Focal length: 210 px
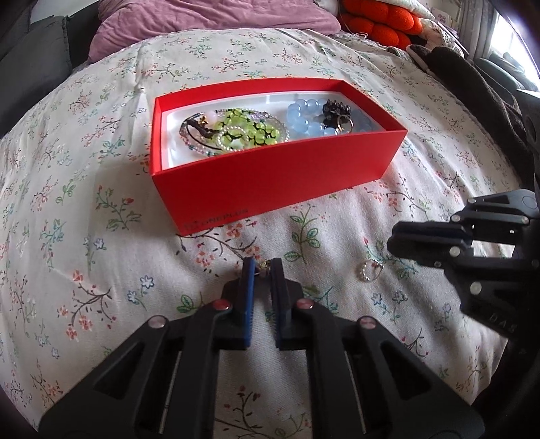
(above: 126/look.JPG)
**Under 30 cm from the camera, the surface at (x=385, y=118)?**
Yes

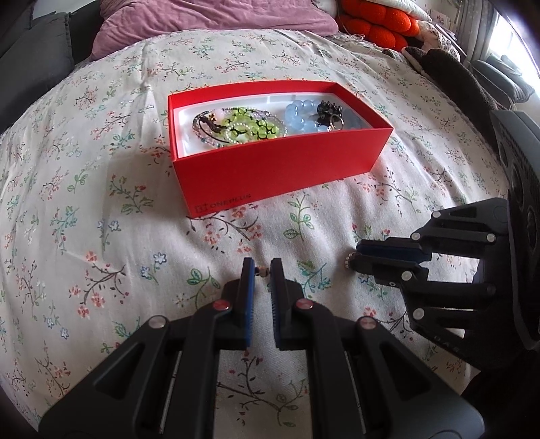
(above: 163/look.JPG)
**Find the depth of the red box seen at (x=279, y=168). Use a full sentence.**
From where the picture was taken, the red box seen at (x=279, y=168) is about 13.9 cm away.

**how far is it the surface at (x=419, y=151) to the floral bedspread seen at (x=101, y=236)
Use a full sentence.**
Taking depth into account, the surface at (x=419, y=151) and the floral bedspread seen at (x=101, y=236) are 37.9 cm apart.

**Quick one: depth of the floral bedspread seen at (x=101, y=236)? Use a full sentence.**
In this image, the depth of the floral bedspread seen at (x=101, y=236) is roughly 12.6 cm.

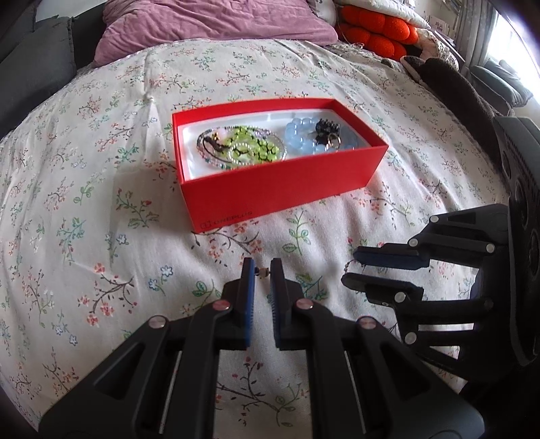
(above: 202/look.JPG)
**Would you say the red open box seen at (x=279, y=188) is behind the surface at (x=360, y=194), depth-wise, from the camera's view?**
No

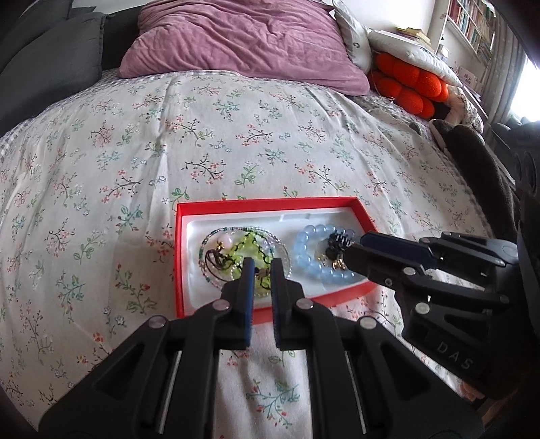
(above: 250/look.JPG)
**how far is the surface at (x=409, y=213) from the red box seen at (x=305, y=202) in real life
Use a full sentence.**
Between the red box seen at (x=305, y=202) and the surface at (x=409, y=213), the distance is 22.8 cm.

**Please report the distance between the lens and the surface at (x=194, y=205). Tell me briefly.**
The surface at (x=194, y=205) sits 16.3 cm from the camera.

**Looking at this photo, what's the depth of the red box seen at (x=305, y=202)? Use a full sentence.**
The distance from the camera to the red box seen at (x=305, y=202) is 19.1 cm.

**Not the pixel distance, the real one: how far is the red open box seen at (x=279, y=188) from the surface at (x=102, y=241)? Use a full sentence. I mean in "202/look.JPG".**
The vector from the red open box seen at (x=279, y=188) to the surface at (x=102, y=241) has a length of 15.4 cm.

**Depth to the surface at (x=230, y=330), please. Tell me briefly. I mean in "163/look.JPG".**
The surface at (x=230, y=330) sits 7.0 cm from the camera.

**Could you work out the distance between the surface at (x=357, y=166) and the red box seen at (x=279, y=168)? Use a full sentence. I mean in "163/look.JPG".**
The straight-line distance between the surface at (x=357, y=166) and the red box seen at (x=279, y=168) is 8.4 cm.

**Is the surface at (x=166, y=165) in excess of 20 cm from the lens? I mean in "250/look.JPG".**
Yes

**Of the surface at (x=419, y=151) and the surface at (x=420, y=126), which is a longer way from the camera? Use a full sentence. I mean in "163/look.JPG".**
Depth comparison of the surface at (x=419, y=151) and the surface at (x=420, y=126): the farther is the surface at (x=420, y=126).

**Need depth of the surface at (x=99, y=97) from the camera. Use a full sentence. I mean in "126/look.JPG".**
The range from the camera to the surface at (x=99, y=97) is 21.9 cm.

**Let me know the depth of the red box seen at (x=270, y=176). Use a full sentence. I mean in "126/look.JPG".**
Measured from the camera, the red box seen at (x=270, y=176) is 11.3 cm away.

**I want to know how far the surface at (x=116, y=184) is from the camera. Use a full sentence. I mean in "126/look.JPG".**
The surface at (x=116, y=184) lies at roughly 14.1 cm from the camera.

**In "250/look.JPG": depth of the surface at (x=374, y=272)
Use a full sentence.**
In camera coordinates, the surface at (x=374, y=272) has a depth of 10.5 cm.

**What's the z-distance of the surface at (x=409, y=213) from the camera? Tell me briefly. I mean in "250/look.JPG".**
The surface at (x=409, y=213) is at a depth of 28.4 cm.

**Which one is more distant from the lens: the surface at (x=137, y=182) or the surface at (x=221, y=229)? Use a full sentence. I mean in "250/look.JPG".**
Of the surface at (x=137, y=182) and the surface at (x=221, y=229), the more distant from the viewpoint is the surface at (x=137, y=182).

